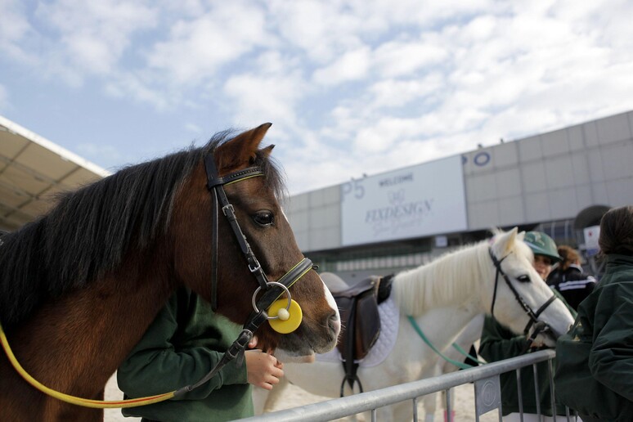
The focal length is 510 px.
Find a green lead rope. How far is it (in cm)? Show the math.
Location: (437, 351)
Endpoints: (406, 316), (471, 367)
Span in the image = √((471 - 406)² + (367 - 316)²) = 83 px
Physical span ≈ 36.6 cm
Depth = focal length · physical span / span in the image = 510 · 36.6 / 83 = 224.9 cm
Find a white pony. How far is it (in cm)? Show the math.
Location: (440, 318)
Endpoints: (256, 411), (533, 269)
Span in the image = √((533 - 256)² + (411 - 269)²) = 311 px
Physical span ≈ 136.5 cm
Depth = focal length · physical span / span in the image = 510 · 136.5 / 311 = 223.8 cm
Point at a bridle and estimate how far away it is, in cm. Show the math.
Location: (251, 262)
Endpoints: (236, 172), (241, 358)
Span in the image = √((241 - 236)² + (358 - 172)²) = 186 px
Physical span ≈ 40.0 cm
Depth = focal length · physical span / span in the image = 510 · 40.0 / 186 = 109.7 cm
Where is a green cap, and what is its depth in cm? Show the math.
Location: (542, 244)
Endpoints: (525, 233), (562, 259)
Span in the image = √((562 - 525)² + (259 - 233)²) = 45 px
Physical span ≈ 21.7 cm
Depth = focal length · physical span / span in the image = 510 · 21.7 / 45 = 245.9 cm
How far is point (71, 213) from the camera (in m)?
1.103
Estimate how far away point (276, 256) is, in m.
1.111
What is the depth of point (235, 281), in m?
1.097
